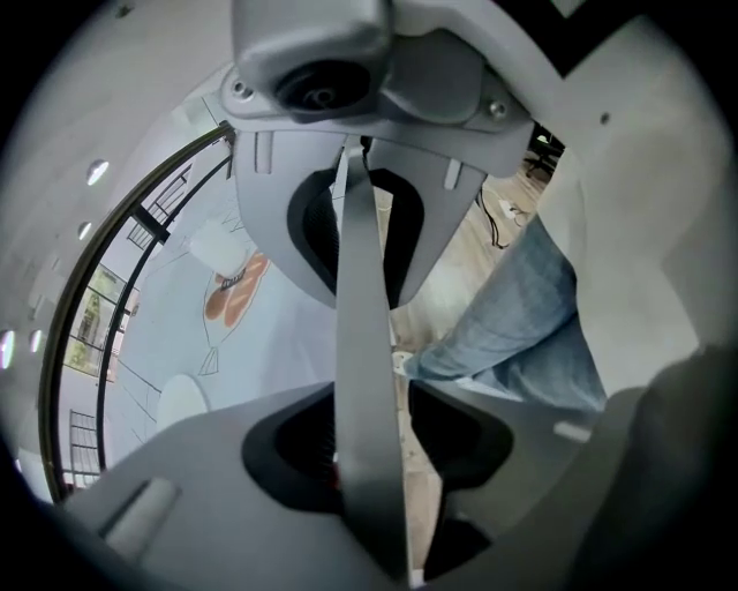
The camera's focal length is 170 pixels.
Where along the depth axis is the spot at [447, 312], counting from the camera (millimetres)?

~884 millimetres.

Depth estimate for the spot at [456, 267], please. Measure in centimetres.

~99.6 centimetres.

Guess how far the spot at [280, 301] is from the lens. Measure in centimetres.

~16.8 centimetres.

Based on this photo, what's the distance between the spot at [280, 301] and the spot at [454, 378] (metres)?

~0.549 metres.

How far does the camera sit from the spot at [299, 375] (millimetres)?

~129 millimetres.

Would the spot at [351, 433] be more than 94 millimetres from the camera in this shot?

No.

